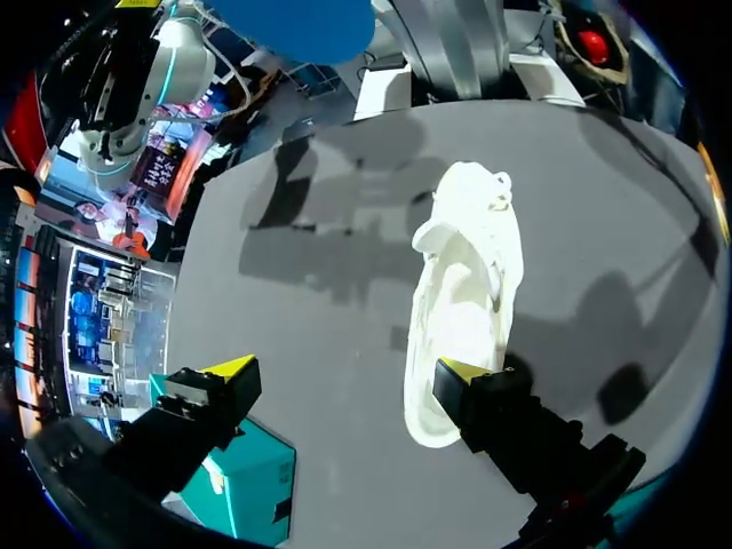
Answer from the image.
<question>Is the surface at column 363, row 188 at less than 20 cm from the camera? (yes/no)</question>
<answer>no</answer>
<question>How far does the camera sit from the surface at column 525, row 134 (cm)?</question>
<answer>around 24.9 cm</answer>
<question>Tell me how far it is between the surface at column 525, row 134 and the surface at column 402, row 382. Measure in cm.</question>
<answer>around 38.9 cm</answer>
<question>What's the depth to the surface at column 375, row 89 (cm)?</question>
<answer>around 73.2 cm</answer>
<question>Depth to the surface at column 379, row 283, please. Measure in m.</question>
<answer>around 0.313 m</answer>
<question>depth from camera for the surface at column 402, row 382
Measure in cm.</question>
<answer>around 26.7 cm</answer>
